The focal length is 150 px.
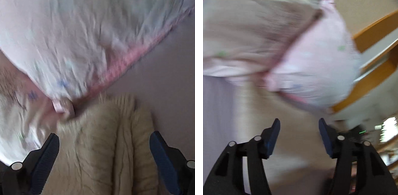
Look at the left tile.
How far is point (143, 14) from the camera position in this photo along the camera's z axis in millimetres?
163

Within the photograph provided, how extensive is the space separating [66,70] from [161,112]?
15.3cm

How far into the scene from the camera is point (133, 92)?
210 mm

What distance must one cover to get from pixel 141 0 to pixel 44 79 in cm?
20.0

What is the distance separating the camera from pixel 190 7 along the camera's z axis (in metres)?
0.150

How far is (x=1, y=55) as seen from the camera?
30.0 centimetres

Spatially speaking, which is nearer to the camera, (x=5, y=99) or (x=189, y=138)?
(x=189, y=138)

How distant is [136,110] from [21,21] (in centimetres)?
20.1

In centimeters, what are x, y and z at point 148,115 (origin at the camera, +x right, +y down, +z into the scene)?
(5.7, 2.0, 16.6)

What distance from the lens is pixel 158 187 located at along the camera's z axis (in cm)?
11.4

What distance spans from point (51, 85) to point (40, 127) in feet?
0.445

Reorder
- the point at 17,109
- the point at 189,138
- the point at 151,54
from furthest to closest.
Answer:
the point at 17,109 → the point at 151,54 → the point at 189,138

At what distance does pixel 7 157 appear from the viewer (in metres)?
0.466

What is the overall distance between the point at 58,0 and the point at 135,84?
15.3 centimetres

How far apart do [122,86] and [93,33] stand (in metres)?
0.094

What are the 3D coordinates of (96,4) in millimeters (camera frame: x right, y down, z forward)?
(-2, -107, 153)

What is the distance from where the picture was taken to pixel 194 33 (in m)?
0.155

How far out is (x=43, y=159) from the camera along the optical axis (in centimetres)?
8.5

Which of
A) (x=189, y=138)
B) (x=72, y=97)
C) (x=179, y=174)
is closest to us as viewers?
(x=179, y=174)

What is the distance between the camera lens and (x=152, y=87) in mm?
185

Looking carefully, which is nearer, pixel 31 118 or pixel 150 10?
pixel 150 10

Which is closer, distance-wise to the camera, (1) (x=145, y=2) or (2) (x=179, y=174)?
(2) (x=179, y=174)

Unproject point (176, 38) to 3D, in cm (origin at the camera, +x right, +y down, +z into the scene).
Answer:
(10.8, -8.2, 18.0)
